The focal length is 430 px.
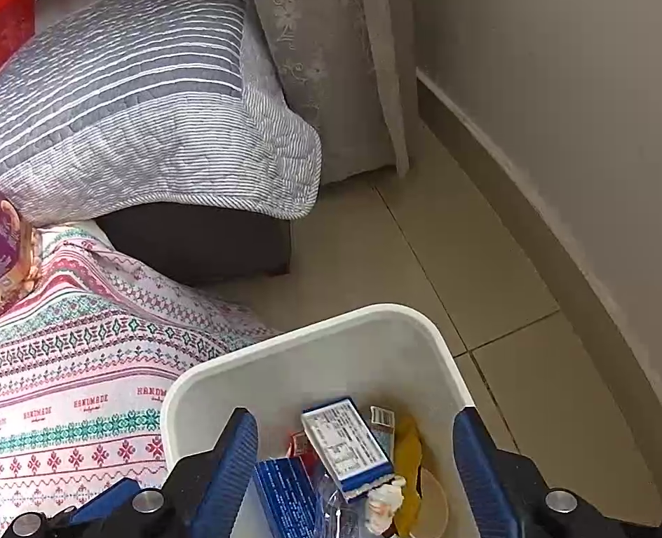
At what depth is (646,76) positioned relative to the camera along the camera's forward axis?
0.298 metres

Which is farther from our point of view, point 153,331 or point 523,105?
point 523,105

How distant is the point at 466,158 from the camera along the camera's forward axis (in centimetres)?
72.8

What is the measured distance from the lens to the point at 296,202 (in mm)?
467

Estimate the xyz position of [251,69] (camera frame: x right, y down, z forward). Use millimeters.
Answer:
(-94, -233, 461)

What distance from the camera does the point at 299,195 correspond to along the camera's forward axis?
0.470 metres

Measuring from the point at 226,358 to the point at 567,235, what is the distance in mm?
473

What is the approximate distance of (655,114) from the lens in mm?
309

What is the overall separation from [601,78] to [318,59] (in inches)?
13.97

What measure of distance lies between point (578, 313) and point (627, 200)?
0.204 meters

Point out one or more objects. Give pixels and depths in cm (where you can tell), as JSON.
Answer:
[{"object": "blue biscuit box", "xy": [348, 440], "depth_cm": 38.6}, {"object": "crumpled clear plastic wrapper", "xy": [337, 527]}, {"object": "yellow packet", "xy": [411, 457], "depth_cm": 40.4}]

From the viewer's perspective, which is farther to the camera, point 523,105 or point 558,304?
point 558,304

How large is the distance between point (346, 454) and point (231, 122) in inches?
13.10

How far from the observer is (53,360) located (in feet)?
1.160

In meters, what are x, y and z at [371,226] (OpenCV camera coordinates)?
(0.066, -0.071, 0.710)

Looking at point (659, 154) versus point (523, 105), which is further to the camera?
point (523, 105)

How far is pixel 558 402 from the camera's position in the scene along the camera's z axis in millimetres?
506

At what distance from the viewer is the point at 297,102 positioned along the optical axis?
58.6 centimetres
